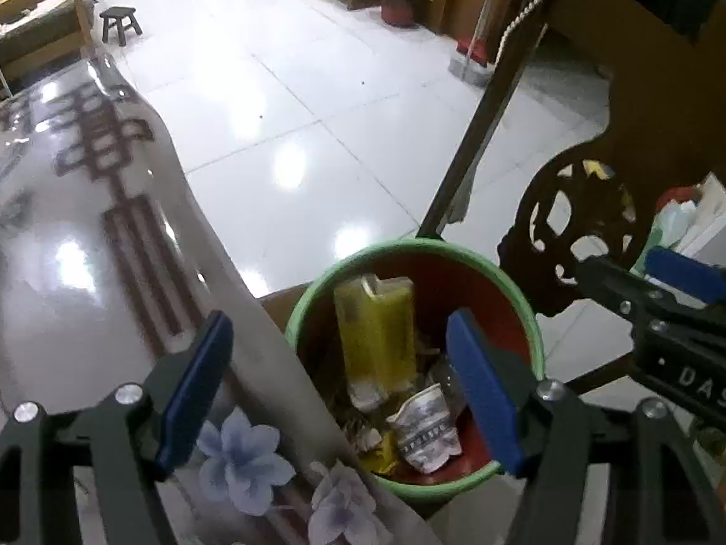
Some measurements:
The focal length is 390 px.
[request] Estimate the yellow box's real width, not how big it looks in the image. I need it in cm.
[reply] Roughly 7.4cm.
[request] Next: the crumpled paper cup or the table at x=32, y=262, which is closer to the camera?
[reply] The table.
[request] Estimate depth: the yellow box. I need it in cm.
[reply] Roughly 33.7cm.
